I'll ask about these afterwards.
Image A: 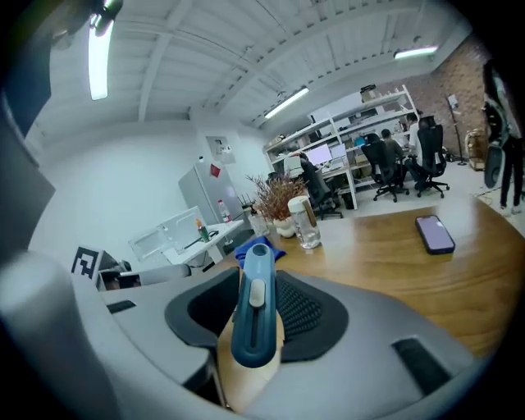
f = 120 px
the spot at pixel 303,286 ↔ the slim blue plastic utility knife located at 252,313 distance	2in.
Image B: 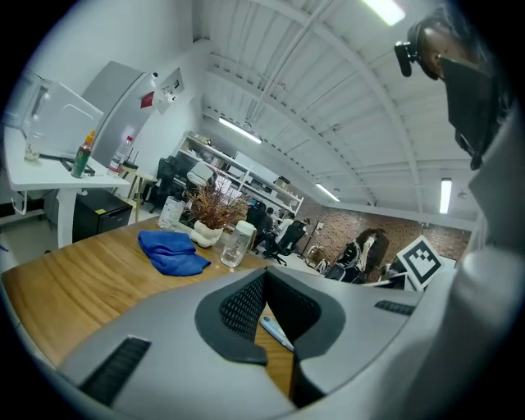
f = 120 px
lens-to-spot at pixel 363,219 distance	143in.
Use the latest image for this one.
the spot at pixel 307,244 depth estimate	194in.
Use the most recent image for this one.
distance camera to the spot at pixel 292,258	152in.
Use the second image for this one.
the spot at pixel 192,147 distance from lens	115in.
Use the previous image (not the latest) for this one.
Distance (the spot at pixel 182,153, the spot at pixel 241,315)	93in.
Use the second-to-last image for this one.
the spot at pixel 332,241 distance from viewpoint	14in.
